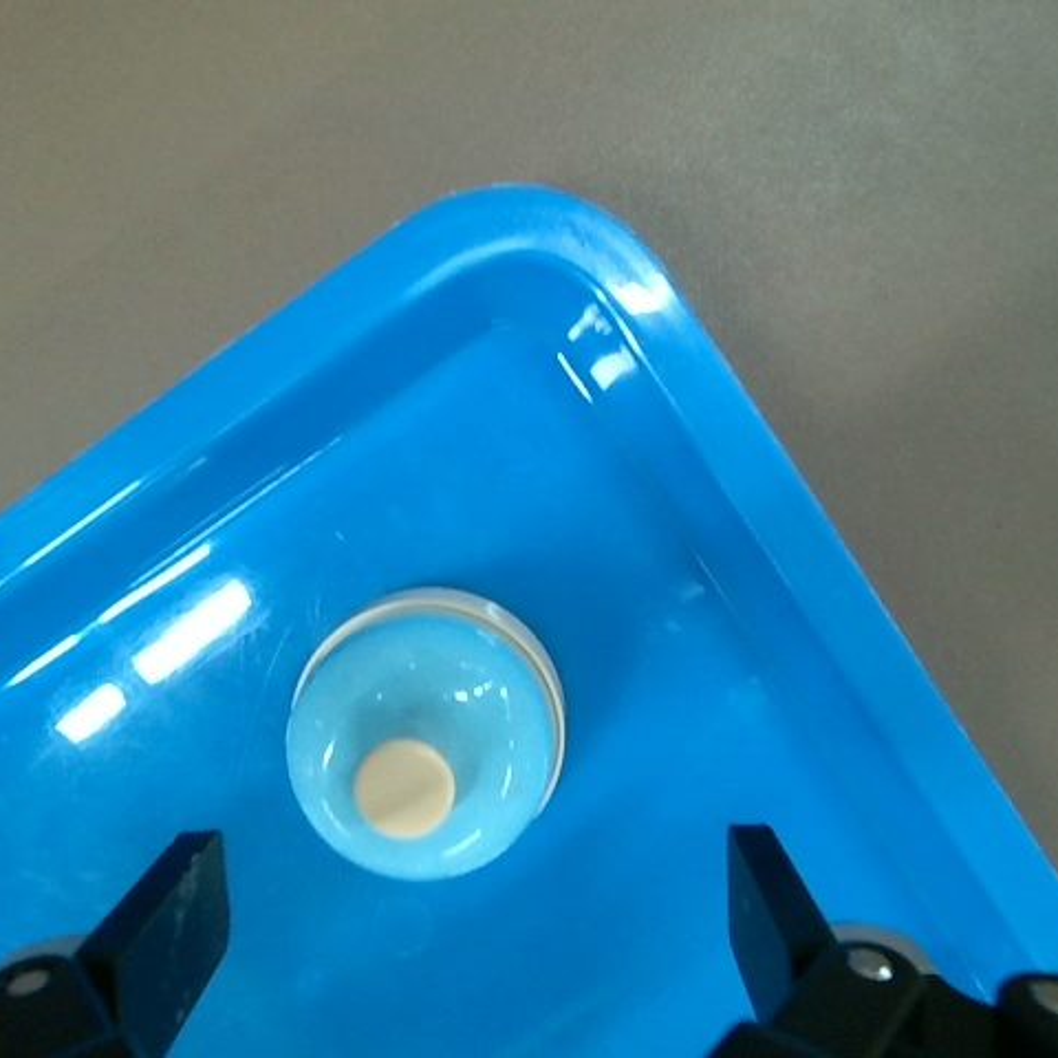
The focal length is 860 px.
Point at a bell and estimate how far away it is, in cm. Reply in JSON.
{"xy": [424, 746], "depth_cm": 16.5}
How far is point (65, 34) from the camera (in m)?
0.20
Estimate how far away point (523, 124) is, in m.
0.20
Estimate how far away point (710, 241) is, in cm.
19.6
